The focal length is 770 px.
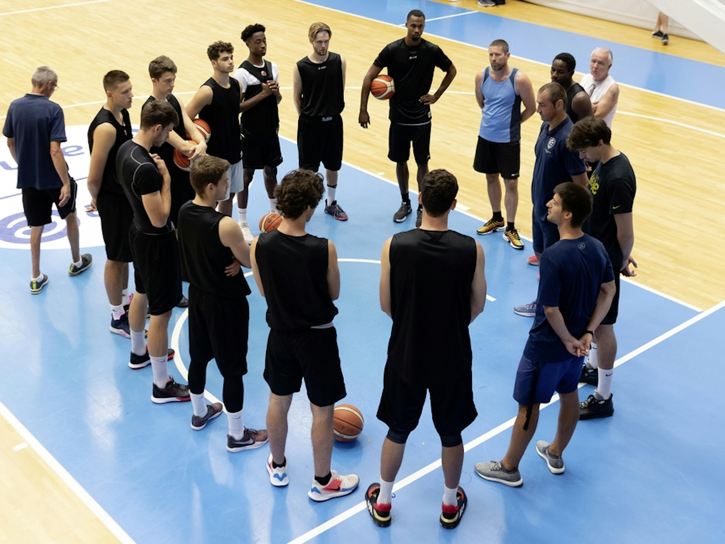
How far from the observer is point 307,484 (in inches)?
213

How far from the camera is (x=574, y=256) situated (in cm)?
474

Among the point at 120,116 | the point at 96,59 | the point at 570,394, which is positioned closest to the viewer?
the point at 570,394

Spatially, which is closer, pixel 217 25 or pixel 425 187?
pixel 425 187

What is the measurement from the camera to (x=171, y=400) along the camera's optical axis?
243 inches

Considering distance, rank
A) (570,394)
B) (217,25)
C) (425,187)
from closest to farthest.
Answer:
(425,187), (570,394), (217,25)

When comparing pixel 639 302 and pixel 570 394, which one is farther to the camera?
pixel 639 302

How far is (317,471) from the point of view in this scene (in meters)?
5.21

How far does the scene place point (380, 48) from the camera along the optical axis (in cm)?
1587

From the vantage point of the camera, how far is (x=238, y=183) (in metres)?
8.13

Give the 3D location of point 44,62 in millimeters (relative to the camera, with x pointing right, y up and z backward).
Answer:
(-6039, 3966, -14432)

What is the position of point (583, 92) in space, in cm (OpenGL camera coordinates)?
(210, 170, -732)

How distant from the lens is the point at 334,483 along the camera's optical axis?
525 centimetres

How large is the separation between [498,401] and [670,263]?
3.41 meters

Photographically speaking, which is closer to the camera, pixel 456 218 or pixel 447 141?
pixel 456 218

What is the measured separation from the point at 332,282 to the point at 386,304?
36cm

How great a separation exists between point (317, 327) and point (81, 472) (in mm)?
2136

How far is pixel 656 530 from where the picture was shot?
5.13 metres

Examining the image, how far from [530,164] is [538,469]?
614 centimetres

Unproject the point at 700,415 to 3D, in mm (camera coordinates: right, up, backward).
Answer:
(2722, -1156, -6238)

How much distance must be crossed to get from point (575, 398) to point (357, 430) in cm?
161

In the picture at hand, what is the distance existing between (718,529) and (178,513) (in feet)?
11.8

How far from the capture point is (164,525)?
197 inches
